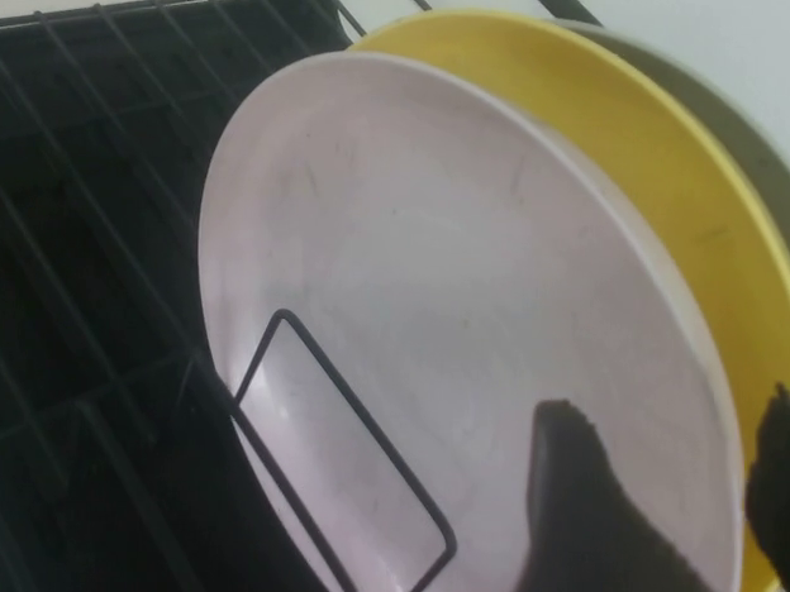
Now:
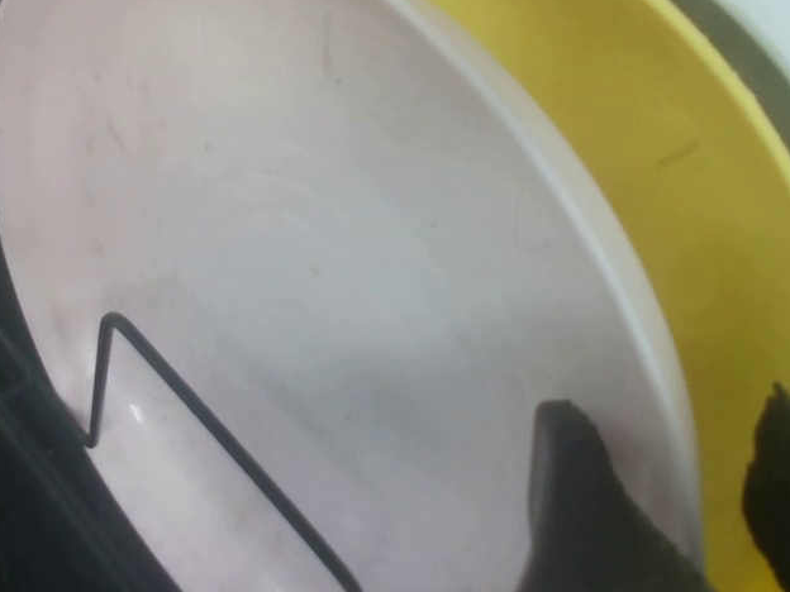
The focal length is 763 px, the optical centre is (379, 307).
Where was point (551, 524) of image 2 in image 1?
on the gripper
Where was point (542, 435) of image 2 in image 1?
on the gripper
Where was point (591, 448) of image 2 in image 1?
on the gripper
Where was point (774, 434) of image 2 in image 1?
on the gripper
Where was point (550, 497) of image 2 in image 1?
on the gripper
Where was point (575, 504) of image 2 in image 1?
on the gripper
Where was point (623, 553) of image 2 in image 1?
on the gripper
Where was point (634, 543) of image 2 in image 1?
on the gripper
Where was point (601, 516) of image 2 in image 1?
on the gripper
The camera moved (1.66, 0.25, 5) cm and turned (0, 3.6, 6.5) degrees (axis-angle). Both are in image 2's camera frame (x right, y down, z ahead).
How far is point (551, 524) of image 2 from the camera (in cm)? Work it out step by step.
In image 1: it moves with the camera, so can't triangulate
Estimated depth ≈ 7.9 cm
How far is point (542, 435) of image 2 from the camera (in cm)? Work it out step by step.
In image 1: it moves with the camera, so can't triangulate
Estimated depth ≈ 10.8 cm
